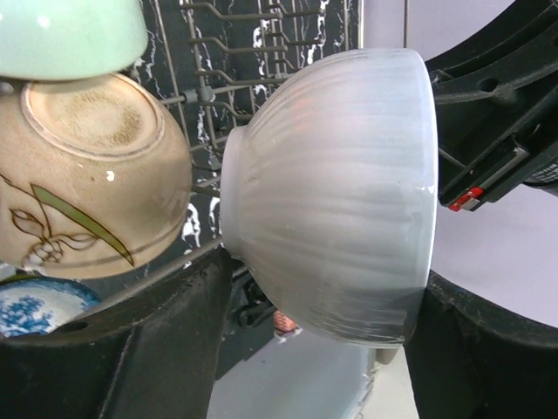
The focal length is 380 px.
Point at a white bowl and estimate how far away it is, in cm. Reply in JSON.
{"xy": [330, 175], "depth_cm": 10.2}
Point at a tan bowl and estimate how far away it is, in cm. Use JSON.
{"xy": [72, 172], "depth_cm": 15.8}
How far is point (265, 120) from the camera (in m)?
0.123
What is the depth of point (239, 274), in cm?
48.5
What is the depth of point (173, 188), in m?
0.200
